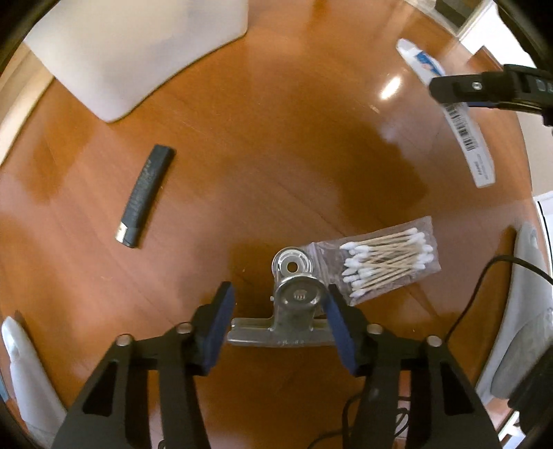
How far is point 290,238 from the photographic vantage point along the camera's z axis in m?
0.140

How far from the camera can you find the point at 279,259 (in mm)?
127

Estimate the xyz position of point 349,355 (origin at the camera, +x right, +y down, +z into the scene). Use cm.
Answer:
(2.9, 4.8, 7.0)

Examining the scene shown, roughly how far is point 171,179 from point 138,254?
0.196 ft

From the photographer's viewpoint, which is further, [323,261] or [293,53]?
[293,53]

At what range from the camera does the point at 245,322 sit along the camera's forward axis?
0.122 metres

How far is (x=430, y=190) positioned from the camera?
0.505ft

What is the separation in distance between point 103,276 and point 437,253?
0.281m

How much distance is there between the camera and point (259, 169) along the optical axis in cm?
14.5

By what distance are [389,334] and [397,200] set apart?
116 mm

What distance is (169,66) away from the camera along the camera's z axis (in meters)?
0.132

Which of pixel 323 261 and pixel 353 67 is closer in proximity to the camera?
pixel 323 261

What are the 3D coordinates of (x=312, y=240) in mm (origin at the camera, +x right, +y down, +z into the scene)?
(25, 4, 141)

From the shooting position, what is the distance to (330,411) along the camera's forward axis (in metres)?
0.125

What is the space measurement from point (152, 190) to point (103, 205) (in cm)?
5.6

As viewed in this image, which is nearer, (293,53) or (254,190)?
(254,190)

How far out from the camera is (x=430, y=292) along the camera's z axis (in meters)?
0.143

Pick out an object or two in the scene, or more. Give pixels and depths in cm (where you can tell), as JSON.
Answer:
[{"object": "metal bulldog clip", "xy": [294, 304], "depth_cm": 10.7}, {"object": "black cable", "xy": [476, 289]}, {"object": "black lighter", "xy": [145, 197], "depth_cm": 12.8}]
